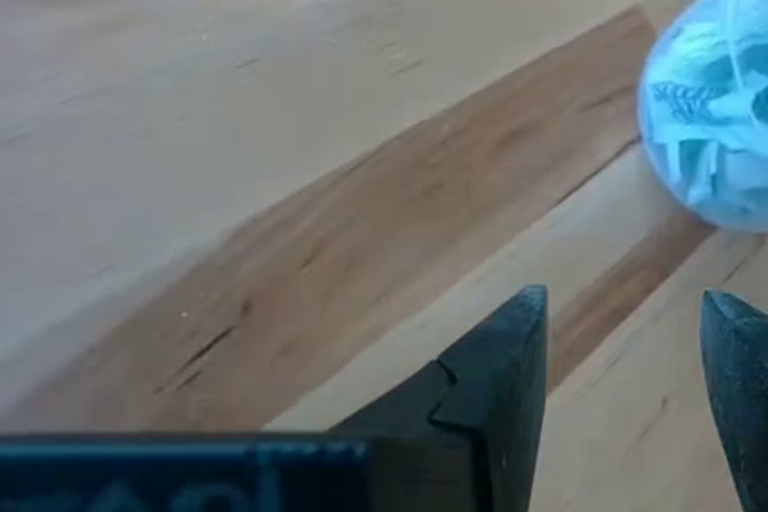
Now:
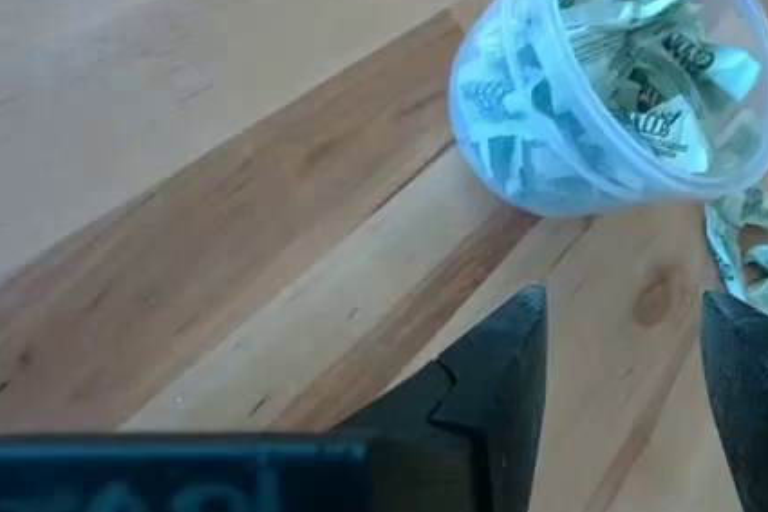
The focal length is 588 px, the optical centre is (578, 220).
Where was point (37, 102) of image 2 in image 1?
[276, 65]
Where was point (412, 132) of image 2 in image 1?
[598, 127]
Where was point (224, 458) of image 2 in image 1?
on the gripper
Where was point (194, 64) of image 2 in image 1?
[408, 40]
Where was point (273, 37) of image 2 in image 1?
[479, 19]
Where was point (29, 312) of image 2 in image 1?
[252, 264]
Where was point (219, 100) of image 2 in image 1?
[426, 77]
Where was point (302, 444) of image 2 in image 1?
on the gripper
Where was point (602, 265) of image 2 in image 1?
out of view
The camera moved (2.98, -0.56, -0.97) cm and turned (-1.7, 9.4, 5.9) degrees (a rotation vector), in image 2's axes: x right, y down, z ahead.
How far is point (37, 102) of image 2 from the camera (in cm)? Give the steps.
Match in image 1: (276, 65)
Lens distortion: small
Without the rotation = (276, 65) rotated by (1.7, -9.4, -5.9) degrees = (121, 69)
Shift in x = 121 - 37 = 84 px
Pixels from centre = 121 - 578 = -457 px
Depth = (focal length · move right - pixels from centre · move ahead) / shift = (588 · 2.98 - (-457) · (-0.97)) / 84 = (1752.24 - 443.29) / 84 = 1308.95 / 84 = 15.6 cm
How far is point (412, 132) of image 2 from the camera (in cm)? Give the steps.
Match in image 1: (598, 127)
Lens distortion: small
Without the rotation = (598, 127) rotated by (1.7, -9.4, -5.9) degrees = (490, 111)
Shift in x = 490 - 412 = 78 px
Pixels from centre = 490 - 578 = -88 px
Depth = (focal length · move right - pixels from centre · move ahead) / shift = (588 · 2.98 - (-88) · (-0.97)) / 78 = (1752.24 - 85.36) / 78 = 1666.88 / 78 = 21.4 cm
